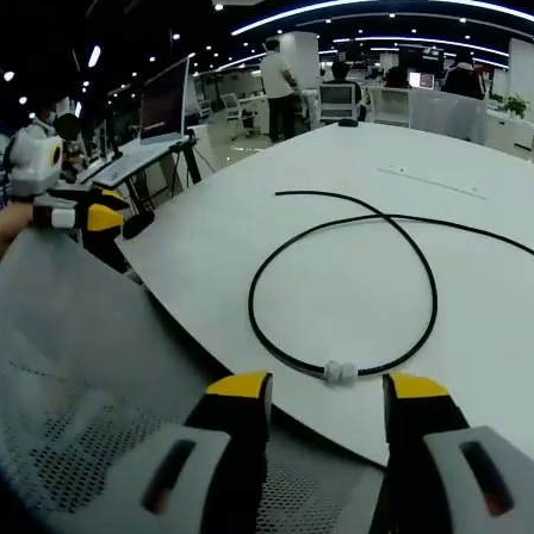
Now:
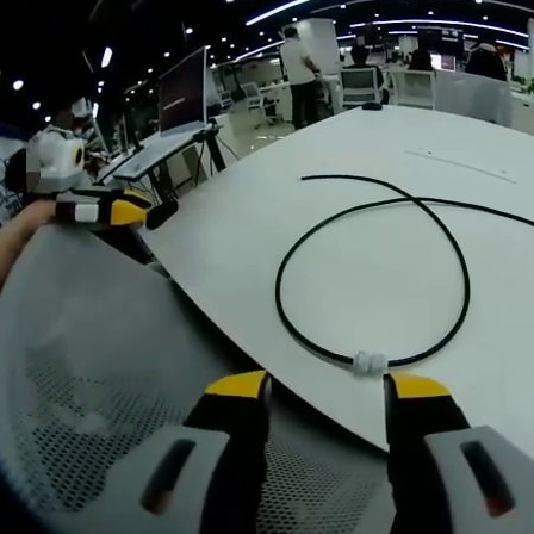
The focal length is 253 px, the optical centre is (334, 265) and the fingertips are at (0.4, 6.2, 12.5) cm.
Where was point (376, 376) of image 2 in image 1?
[348, 384]
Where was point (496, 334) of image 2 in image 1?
[464, 344]
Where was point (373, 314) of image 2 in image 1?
[343, 325]
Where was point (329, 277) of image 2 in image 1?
[301, 290]
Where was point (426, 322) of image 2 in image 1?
[392, 333]
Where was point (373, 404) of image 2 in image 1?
[347, 411]
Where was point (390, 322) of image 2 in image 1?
[359, 333]
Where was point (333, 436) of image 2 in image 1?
[307, 442]
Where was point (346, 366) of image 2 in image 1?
[317, 375]
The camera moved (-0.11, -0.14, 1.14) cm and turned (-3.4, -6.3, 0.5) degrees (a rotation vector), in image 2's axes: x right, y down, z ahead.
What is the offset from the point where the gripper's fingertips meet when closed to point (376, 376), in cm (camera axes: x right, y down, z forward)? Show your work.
In image 1: (348, 384)
Lens distortion: small
With the camera's turn undone = (348, 384) rotated by (3.4, 6.3, -0.5) degrees = (376, 367)
Parallax in y = 367 - 376 = -9 px, too small to triangulate
Depth ~ 22.2 cm
Right of the camera ~ 4.1 cm
Down from the camera ~ 10.6 cm
Offset = (right, down, depth) - fingertips = (4.1, 10.6, 22.2) - (0.4, 6.2, 12.5) = (3.7, 4.4, 9.7) cm
If I closed now, would that point be between the fingertips? no
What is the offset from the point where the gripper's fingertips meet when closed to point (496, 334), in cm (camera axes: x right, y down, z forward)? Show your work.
In image 1: (464, 344)
Lens distortion: too large to triangulate
Depth ~ 22.8 cm
Right of the camera ~ 17.8 cm
Down from the camera ~ 7.6 cm
Offset = (right, down, depth) - fingertips = (17.8, 7.6, 22.8) - (0.4, 6.2, 12.5) = (17.4, 1.4, 10.3) cm
If I closed now, would that point be between the fingertips? no
